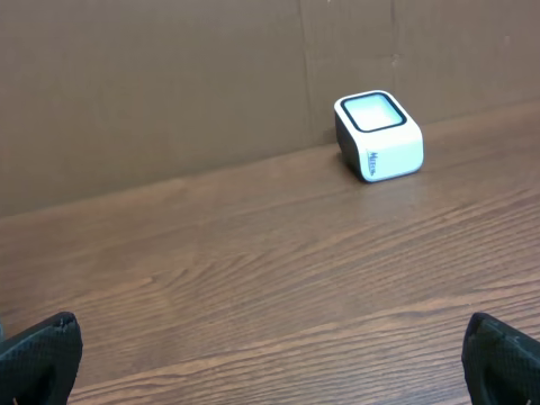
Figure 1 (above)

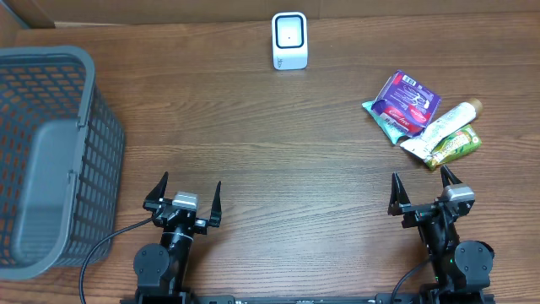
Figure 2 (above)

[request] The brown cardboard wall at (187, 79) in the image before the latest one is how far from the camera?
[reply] 56.4 centimeters
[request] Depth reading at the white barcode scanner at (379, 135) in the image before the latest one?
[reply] 47.4 centimeters
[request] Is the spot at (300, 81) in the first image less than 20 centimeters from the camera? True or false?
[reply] false
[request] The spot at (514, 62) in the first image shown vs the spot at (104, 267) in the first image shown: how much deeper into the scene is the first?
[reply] 19.2 centimeters
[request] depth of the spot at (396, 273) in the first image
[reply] 34.2 centimeters
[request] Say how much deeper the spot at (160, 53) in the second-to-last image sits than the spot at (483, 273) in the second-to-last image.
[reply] 22.0 centimeters
